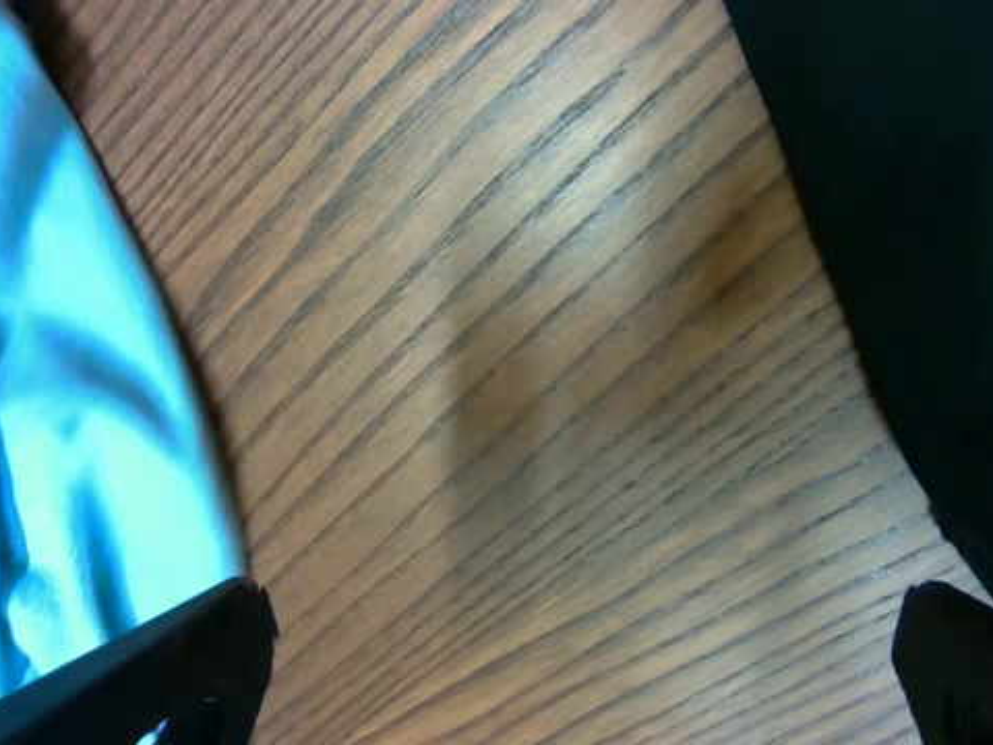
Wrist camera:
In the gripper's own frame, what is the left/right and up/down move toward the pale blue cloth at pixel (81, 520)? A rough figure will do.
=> left: 14 centimeters, down: 4 centimeters
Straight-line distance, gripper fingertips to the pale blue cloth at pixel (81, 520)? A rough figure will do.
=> 17 centimeters
